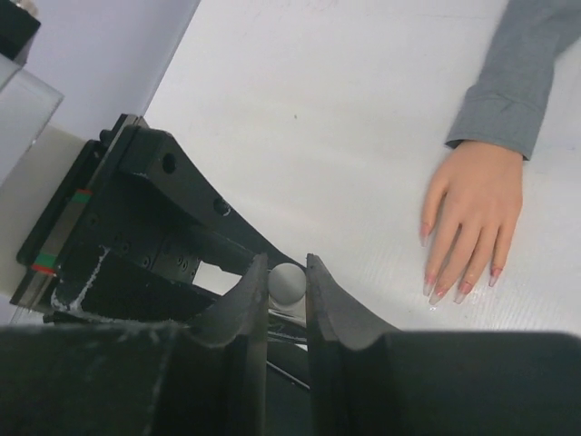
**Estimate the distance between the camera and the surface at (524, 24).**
13.4 inches.

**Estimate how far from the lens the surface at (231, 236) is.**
6.2 inches.

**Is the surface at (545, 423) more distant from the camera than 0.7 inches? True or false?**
True.

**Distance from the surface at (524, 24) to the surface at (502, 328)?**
11.6 inches.

